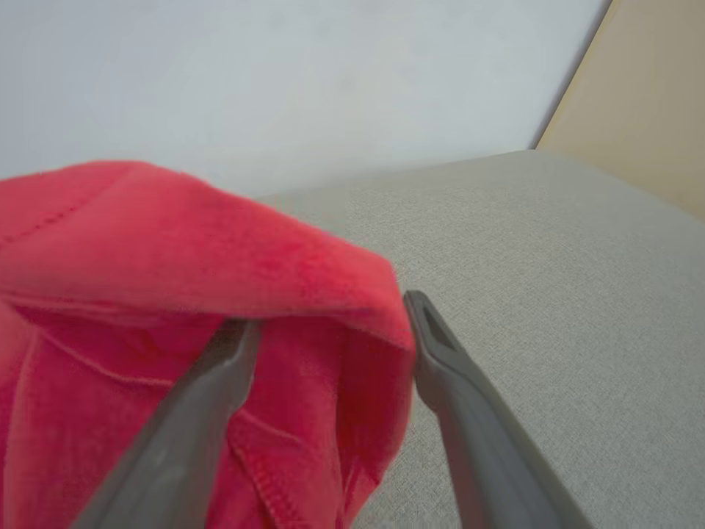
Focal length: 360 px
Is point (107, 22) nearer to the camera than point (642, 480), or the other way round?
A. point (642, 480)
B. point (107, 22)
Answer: A
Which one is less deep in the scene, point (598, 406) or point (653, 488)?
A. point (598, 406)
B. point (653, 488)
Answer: B
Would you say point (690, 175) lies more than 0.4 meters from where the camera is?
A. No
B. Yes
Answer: B
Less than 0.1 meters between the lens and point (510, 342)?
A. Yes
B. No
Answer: B
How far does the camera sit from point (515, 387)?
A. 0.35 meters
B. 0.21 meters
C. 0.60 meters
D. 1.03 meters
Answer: B
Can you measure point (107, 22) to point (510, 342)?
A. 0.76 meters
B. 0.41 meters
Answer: B
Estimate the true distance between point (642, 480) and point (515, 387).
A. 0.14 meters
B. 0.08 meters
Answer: B
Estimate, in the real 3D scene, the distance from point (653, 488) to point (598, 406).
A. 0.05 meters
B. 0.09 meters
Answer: A
